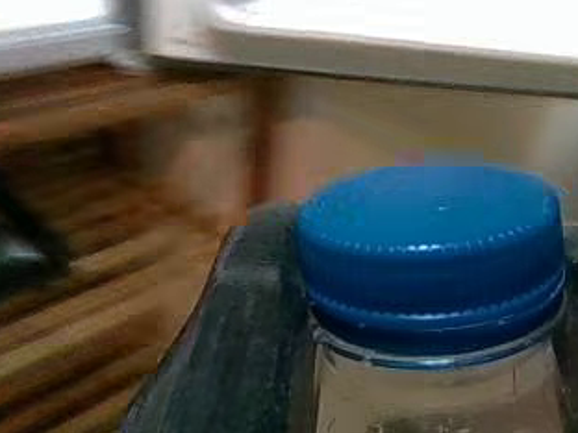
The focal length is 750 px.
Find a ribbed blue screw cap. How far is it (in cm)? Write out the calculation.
Pixel: (425, 259)
Endpoints: (301, 261), (564, 261)
Size in pixels = 564 - 301 = 263 px
Actual size: about 2.6 cm
Distance from the camera = focal length * actual size / size in pixels = 750 * 2.6 / 263 = 7.4 cm
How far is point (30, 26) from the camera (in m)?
0.525
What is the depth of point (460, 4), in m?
0.548
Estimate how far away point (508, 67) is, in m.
0.530
